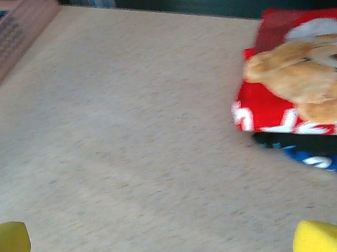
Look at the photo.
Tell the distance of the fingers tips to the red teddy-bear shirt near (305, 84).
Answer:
269 mm
